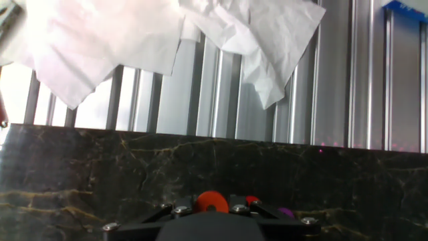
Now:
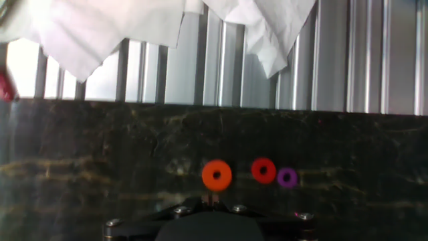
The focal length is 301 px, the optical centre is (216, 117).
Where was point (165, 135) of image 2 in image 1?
[155, 167]
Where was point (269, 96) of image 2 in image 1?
[265, 129]
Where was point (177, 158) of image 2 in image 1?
[166, 192]
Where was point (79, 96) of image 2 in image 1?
[69, 123]
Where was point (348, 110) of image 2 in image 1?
[349, 146]
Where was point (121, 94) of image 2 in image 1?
[112, 123]
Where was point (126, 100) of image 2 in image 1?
[117, 129]
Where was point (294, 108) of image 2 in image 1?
[292, 142]
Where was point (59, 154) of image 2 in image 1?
[44, 184]
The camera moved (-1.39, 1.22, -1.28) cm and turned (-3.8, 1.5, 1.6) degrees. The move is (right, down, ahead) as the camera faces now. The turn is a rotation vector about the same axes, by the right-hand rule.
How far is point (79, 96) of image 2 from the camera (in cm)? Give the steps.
Same point in image 1: (69, 123)
Lens distortion: small
Without the rotation = (69, 123) rotated by (3.8, -1.5, -1.6) degrees = (59, 107)
Shift in x = 59 − 79 = -20 px
Pixels from centre = 59 − 216 = -157 px
Depth = (focal length × move right − pixels from centre × move ahead) / shift = (301 × (-1.39) − (-157) × (-1.28)) / (-20) = (-418.39 − 200.96) / (-20) = -619.35 / (-20) = 31.0 cm
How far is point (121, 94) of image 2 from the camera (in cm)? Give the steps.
Same point in image 1: (112, 123)
Lens distortion: small
Without the rotation = (112, 123) rotated by (3.8, -1.5, -1.6) degrees = (103, 106)
Shift in x = 103 − 121 = -18 px
Pixels from centre = 103 − 216 = -113 px
Depth = (focal length × move right − pixels from centre × move ahead) / shift = (301 × (-1.39) − (-113) × (-1.28)) / (-18) = (-418.39 − 144.64) / (-18) = -563.03 / (-18) = 31.3 cm
